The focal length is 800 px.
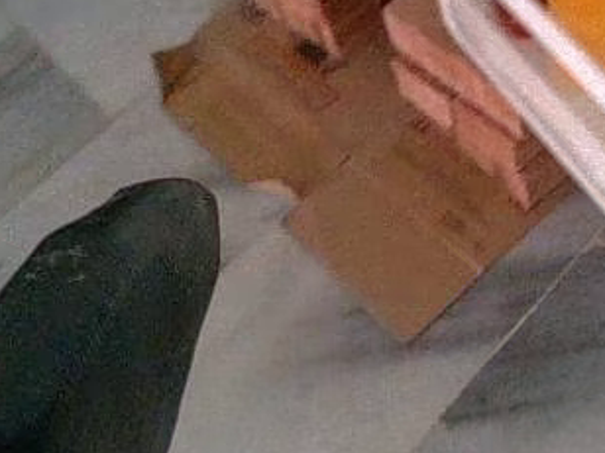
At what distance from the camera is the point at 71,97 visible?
1199 millimetres

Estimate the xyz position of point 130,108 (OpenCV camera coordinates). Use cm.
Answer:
(-23.6, -16.5, 115.1)

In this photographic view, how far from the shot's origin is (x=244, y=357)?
2.993 ft

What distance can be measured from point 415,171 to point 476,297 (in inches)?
6.93

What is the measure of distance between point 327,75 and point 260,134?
4.72 inches

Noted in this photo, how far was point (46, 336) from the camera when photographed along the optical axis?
0.068 metres

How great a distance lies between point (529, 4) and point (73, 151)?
0.783m

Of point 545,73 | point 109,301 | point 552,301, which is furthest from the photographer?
point 552,301

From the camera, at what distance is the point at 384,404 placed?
0.841 metres

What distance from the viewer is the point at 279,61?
1.096 meters

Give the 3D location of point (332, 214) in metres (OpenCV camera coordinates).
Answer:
(0.038, -0.014, 0.956)

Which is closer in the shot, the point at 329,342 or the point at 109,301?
the point at 109,301

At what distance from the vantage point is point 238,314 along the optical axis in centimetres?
93.8

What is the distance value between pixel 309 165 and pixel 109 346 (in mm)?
933

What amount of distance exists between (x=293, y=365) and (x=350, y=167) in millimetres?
250

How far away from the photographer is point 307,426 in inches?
33.65

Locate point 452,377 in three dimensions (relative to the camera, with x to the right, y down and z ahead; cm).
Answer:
(15.8, 15.9, 83.2)

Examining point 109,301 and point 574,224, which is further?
point 574,224

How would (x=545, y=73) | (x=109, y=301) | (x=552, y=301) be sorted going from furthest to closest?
(x=552, y=301) → (x=545, y=73) → (x=109, y=301)

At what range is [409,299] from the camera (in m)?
0.881

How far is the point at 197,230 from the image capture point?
0.097 metres

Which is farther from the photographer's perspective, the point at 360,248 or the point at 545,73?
the point at 360,248

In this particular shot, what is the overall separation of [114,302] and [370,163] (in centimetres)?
91.1
